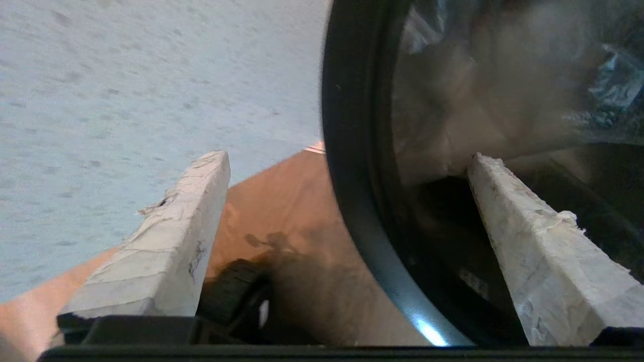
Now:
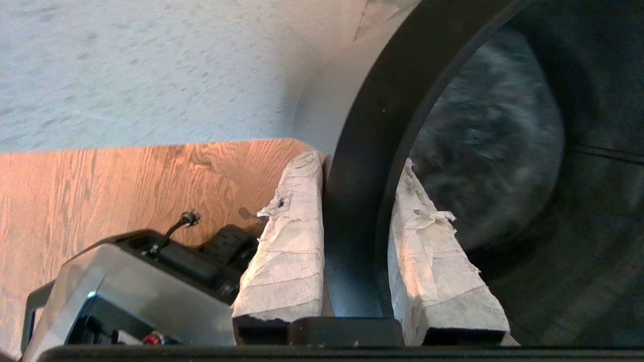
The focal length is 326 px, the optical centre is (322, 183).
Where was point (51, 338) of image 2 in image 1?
out of view
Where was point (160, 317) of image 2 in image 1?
out of view
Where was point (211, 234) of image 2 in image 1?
[222, 264]
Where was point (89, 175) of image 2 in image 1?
hidden
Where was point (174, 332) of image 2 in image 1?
out of view
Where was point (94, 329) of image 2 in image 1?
out of view
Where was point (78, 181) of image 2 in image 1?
hidden
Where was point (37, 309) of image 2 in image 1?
out of view
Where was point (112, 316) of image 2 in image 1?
out of view
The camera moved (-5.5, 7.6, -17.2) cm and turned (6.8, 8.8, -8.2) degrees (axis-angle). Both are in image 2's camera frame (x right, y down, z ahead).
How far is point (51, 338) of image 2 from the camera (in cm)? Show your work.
Same point in image 1: out of view, so can't triangulate
Depth ≈ 55.0 cm
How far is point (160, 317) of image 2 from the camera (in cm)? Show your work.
Same point in image 1: out of view, so can't triangulate
Depth ≈ 48.3 cm
